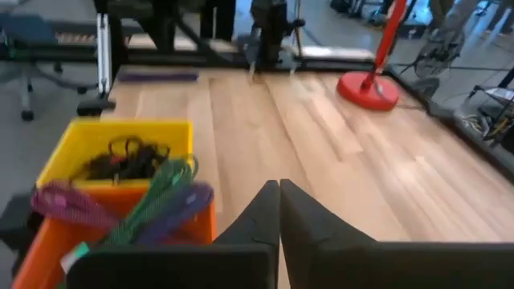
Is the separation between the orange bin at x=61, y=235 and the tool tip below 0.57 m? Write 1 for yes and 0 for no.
1
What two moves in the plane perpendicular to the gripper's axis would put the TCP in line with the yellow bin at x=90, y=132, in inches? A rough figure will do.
9 in to the left, 2 in down.
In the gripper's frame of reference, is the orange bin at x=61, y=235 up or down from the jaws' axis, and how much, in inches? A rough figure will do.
4 in down.
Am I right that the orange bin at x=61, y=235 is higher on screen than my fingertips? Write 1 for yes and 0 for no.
0.
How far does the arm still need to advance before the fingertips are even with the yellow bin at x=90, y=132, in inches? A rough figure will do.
Approx. 9 in.
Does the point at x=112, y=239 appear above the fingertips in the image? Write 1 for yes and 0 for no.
0.
